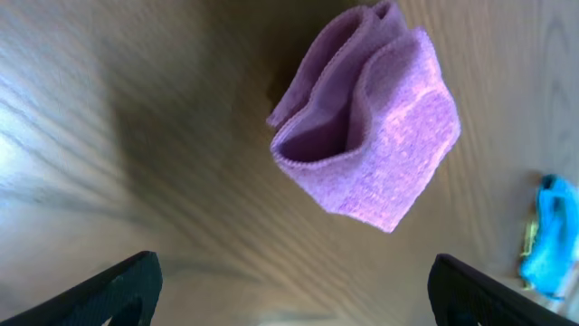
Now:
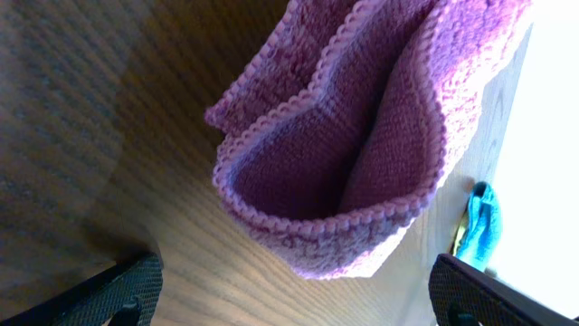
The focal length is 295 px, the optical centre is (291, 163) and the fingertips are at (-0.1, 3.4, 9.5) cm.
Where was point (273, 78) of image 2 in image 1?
[295, 102]
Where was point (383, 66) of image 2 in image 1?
[347, 94]
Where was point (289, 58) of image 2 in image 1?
[300, 93]
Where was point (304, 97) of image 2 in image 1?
[306, 108]
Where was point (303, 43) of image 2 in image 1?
[307, 85]
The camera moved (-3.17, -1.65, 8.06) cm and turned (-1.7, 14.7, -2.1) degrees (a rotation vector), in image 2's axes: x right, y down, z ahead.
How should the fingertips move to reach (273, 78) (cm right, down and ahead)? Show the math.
In image 1: (295, 102)
Lens distortion: small
Corrected for the turn = (295, 102) rotated by (1.7, -14.7, 2.1) degrees = (220, 90)
Shift in x = 220 - 273 = -53 px
Pixels from centre = 220 - 291 = -71 px
Depth = (focal length · move right - pixels from centre · move ahead) / shift = (295 · (-3.17) - (-71) · 8.06) / (-53) = (-935.15 - (-572.26)) / (-53) = -362.89 / (-53) = 6.8 cm
Right of the camera = (x - centre x) · depth / focal length = (273 - 291) · 6.8 / 295 = -0.4 cm
Down from the camera = (y - centre y) · depth / focal length = (78 - 163) · 6.8 / 295 = -2.0 cm
From the fingertips = (right, down, depth) - fingertips = (-0.4, -2.0, 6.8) - (-0.1, 3.4, 9.5) = (-0.3, -5.4, -2.7) cm
Between the fingers? no
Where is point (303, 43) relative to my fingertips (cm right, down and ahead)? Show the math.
In image 1: (307, 85)
Lens distortion: small
Corrected for the turn = (307, 85) rotated by (1.7, -14.7, 2.1) degrees = (233, 73)
Shift in x = 233 - 303 = -70 px
Pixels from centre = 233 - 291 = -58 px
Depth = (focal length · move right - pixels from centre · move ahead) / shift = (295 · (-3.17) - (-58) · 8.06) / (-70) = (-935.15 - (-467.48)) / (-70) = -467.67 / (-70) = 6.7 cm
Right of the camera = (x - centre x) · depth / focal length = (303 - 291) · 6.7 / 295 = 0.3 cm
Down from the camera = (y - centre y) · depth / focal length = (43 - 163) · 6.7 / 295 = -2.7 cm
From the fingertips = (right, down, depth) - fingertips = (0.3, -2.7, 6.7) - (-0.1, 3.4, 9.5) = (0.4, -6.1, -2.8) cm
Between the fingers? no
